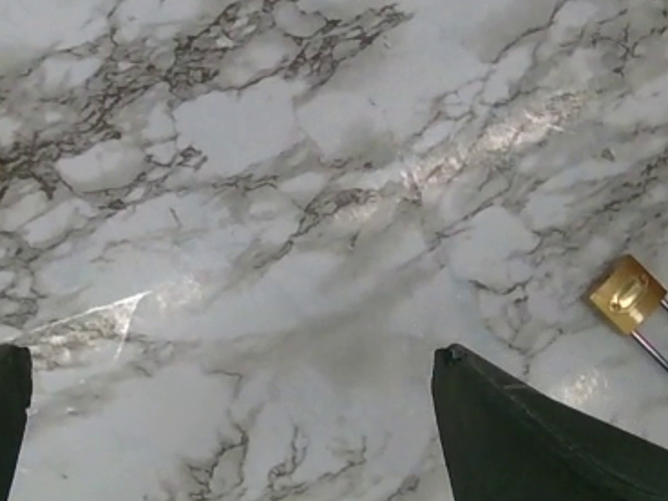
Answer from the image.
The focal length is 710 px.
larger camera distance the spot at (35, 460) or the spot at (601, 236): The spot at (601, 236).
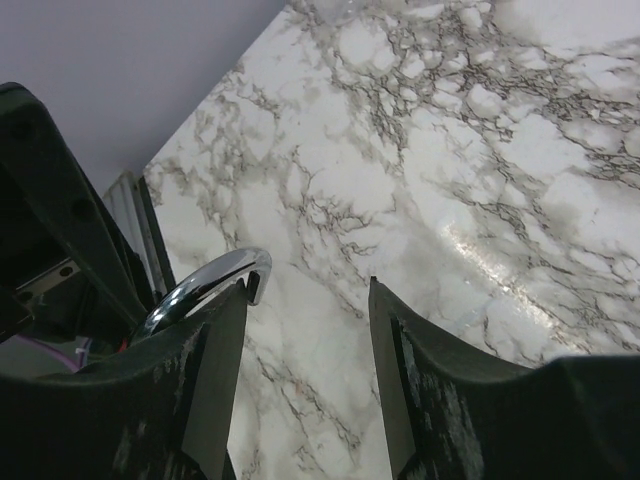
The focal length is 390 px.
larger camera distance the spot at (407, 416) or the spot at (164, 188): The spot at (164, 188).
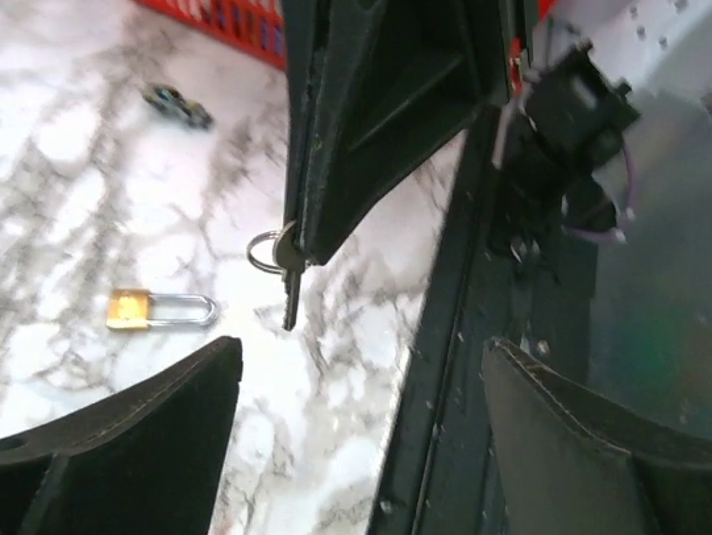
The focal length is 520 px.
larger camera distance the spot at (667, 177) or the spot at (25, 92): The spot at (667, 177).
